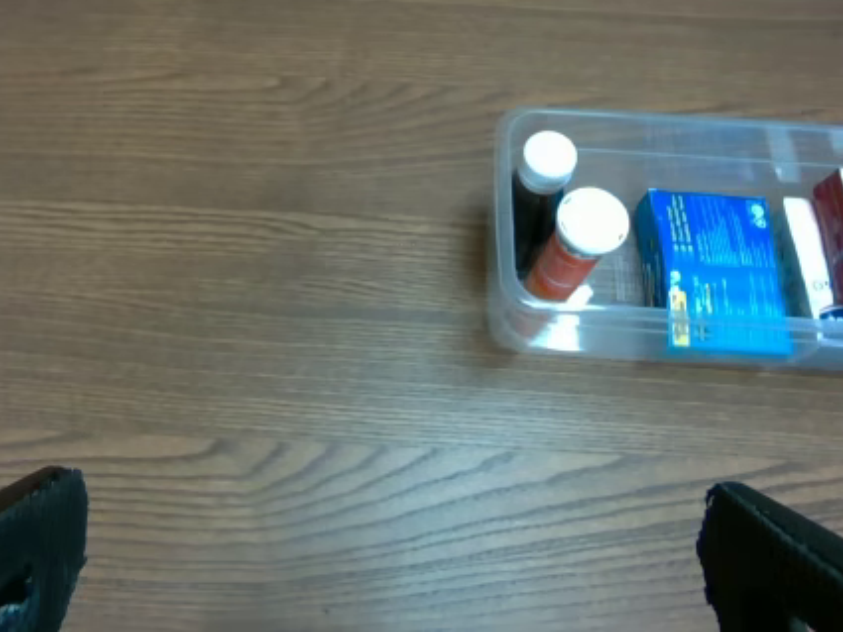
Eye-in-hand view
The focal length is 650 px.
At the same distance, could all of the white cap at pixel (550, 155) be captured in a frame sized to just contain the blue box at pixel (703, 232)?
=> yes
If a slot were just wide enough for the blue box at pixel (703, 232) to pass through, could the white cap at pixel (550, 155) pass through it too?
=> yes
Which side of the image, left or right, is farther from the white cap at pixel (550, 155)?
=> left
